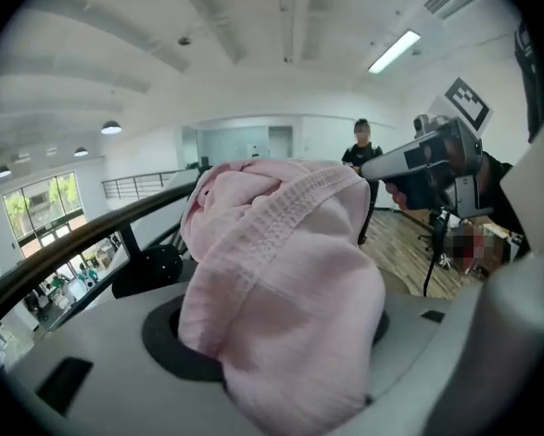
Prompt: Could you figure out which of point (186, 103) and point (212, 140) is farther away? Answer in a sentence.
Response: Seen from the camera, of point (186, 103) and point (212, 140) the further one is point (212, 140).

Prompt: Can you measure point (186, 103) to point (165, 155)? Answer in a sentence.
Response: The distance separating point (186, 103) and point (165, 155) is roughly 1.61 m.

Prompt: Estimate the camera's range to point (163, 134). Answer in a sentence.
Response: The range from the camera to point (163, 134) is 2.95 m.

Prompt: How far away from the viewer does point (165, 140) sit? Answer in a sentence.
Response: The range from the camera to point (165, 140) is 3.04 m.

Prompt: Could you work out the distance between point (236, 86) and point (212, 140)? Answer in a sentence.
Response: Between point (236, 86) and point (212, 140), the distance is 2.42 m.

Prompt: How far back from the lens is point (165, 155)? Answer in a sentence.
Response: Measured from the camera, point (165, 155) is 3.22 m away.

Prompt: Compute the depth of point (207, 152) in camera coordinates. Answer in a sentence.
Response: The camera sees point (207, 152) at a depth of 4.53 m.

